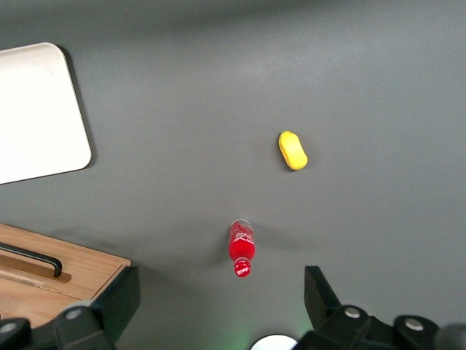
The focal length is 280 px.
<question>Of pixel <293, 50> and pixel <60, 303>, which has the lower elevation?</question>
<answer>pixel <293, 50></answer>
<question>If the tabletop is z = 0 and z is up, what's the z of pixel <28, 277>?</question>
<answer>157 millimeters</answer>
